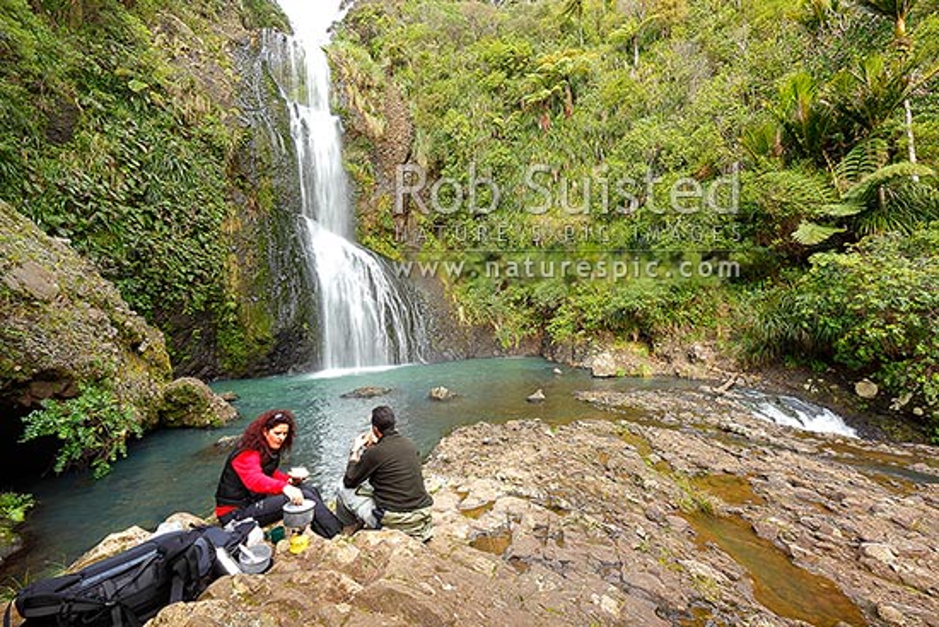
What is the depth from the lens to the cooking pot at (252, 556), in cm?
249.2
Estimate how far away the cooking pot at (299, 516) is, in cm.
300.9
